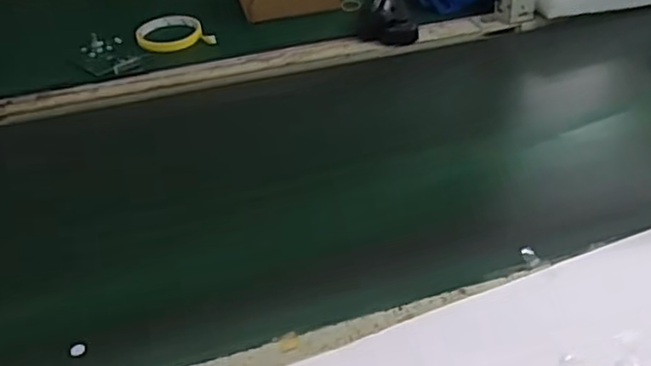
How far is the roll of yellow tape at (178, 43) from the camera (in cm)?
90.4
